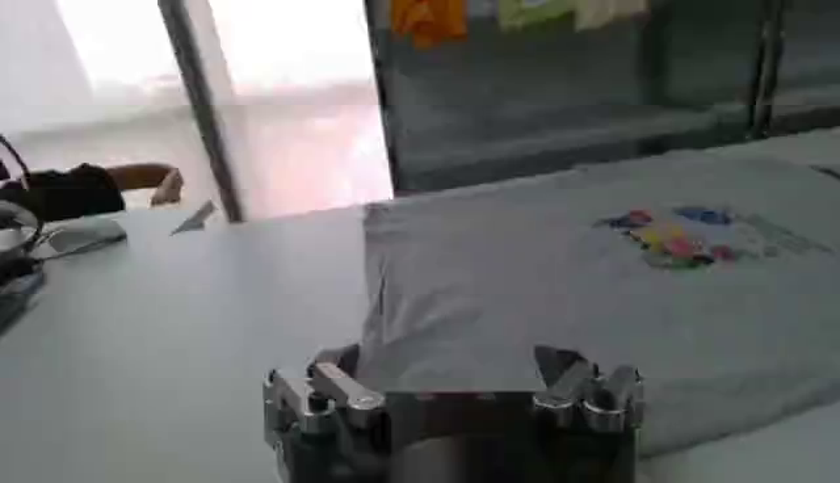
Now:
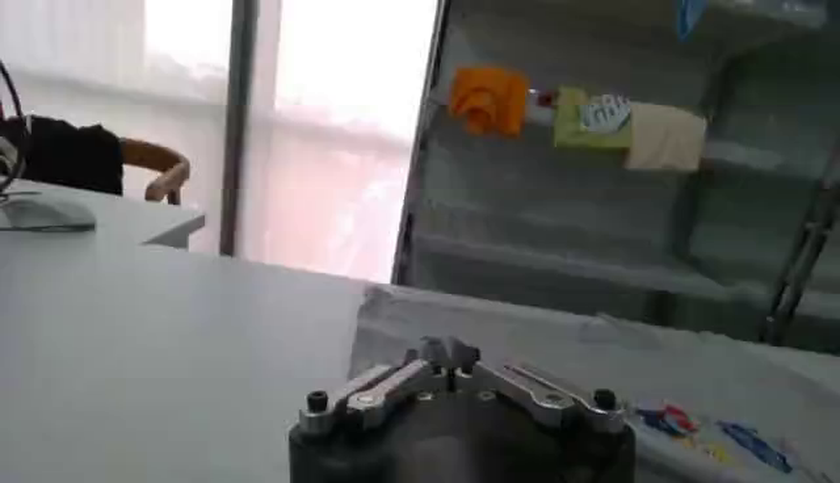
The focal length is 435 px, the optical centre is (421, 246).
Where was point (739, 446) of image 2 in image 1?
[692, 221]
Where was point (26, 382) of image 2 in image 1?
[133, 335]
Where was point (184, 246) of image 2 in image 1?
[201, 227]
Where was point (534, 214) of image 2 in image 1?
[509, 109]
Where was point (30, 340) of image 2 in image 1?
[121, 314]
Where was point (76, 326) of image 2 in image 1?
[148, 298]
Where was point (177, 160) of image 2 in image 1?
[166, 170]
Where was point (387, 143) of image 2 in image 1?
[350, 89]
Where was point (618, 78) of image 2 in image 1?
out of view
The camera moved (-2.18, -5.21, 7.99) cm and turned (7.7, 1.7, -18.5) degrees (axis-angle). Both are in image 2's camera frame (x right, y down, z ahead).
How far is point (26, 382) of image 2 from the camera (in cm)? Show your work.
Match in image 1: (133, 335)
Lens distortion: small
Without the rotation = (133, 335) rotated by (-7.7, -1.7, 18.5) degrees = (84, 295)
Shift in y = 295 - 382 = -87 px
Pixels from centre = 295 - 246 = 49 px
Depth = (focal length * move down - pixels from centre * move ahead) / shift = (435 * (-5.21) - 49 * 7.99) / (-87) = (-2266.35 - 391.51) / (-87) = -2657.86 / (-87) = 30.6 cm
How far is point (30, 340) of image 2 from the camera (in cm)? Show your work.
Match in image 1: (121, 314)
Lens distortion: small
Without the rotation = (121, 314) rotated by (-7.7, -1.7, 18.5) degrees = (81, 270)
Shift in y = 270 - 340 = -70 px
Pixels from centre = 270 - 246 = 24 px
Depth = (focal length * move down - pixels from centre * move ahead) / shift = (435 * (-5.21) - 24 * 7.99) / (-70) = (-2266.35 - 191.76) / (-70) = -2458.11 / (-70) = 35.1 cm
